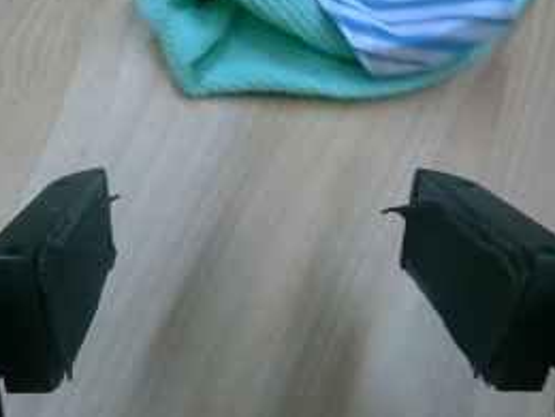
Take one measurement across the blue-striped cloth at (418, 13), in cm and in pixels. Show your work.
Physical size ≈ 5.5 cm
Edge pixels: (329, 13), (513, 13)
Apparent size = 513 - 329 = 184 px
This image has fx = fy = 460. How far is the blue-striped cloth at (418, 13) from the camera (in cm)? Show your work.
Depth = focal length * physical size / apparent size = 460 * 5.5 / 184 = 13.8 cm
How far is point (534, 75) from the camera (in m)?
0.154
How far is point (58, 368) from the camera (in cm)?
7.6
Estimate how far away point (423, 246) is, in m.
0.094
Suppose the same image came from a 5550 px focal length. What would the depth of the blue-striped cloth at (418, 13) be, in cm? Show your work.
Depth = focal length * physical size / apparent size = 5550 * 5.5 / 184 = 165.9 cm
